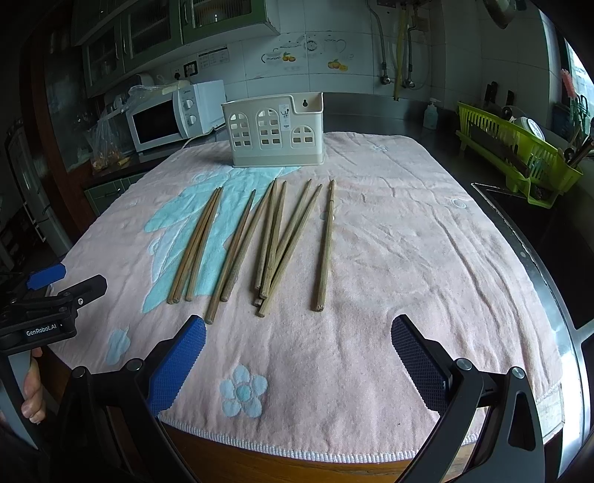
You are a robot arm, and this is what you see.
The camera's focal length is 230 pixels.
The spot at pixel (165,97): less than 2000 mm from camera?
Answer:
Yes
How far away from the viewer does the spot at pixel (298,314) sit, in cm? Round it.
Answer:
Somewhere near 19 cm.
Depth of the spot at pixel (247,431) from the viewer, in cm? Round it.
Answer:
Estimated at 12 cm.
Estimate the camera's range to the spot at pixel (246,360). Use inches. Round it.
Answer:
Around 6 in.
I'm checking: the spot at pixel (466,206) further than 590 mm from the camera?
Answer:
No
